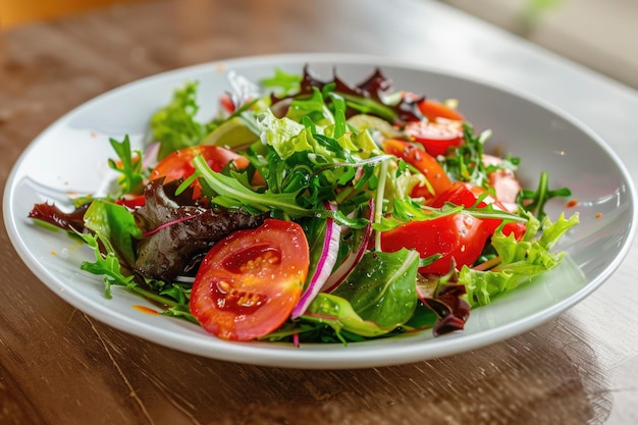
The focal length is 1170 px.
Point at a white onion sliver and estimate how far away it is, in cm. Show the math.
Pixel: (321, 265)
Opposite edges: (295, 318), (334, 207)
Span in pixels = sqrt((334 - 295)^2 + (318 - 207)^2) = 118 px
Physical span ≈ 4.5 cm
Depth = focal length * physical span / span in pixels = 1170 * 4.5 / 118 = 44.6 cm
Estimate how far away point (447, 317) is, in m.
0.419
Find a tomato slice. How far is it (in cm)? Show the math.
Pixel: (251, 280)
Opposite edges: (205, 328), (301, 227)
Span in pixels = sqrt((301 - 205)^2 + (328 - 227)^2) = 139 px
Physical span ≈ 5.2 cm
Depth = focal length * physical span / span in pixels = 1170 * 5.2 / 139 = 43.8 cm
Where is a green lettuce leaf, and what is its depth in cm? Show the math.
Pixel: (517, 259)
Opposite edges: (468, 296), (577, 216)
Span in pixels = sqrt((577 - 468)^2 + (296 - 216)^2) = 135 px
Physical span ≈ 5.3 cm
Depth = focal length * physical span / span in pixels = 1170 * 5.3 / 135 = 45.9 cm
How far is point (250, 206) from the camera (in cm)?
46.9
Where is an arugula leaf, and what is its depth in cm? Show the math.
Pixel: (245, 194)
Opposite edges: (193, 163), (311, 214)
Span in pixels = sqrt((311 - 193)^2 + (214 - 163)^2) = 129 px
Physical span ≈ 5.1 cm
Depth = focal length * physical span / span in pixels = 1170 * 5.1 / 129 = 46.3 cm
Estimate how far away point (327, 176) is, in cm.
47.2
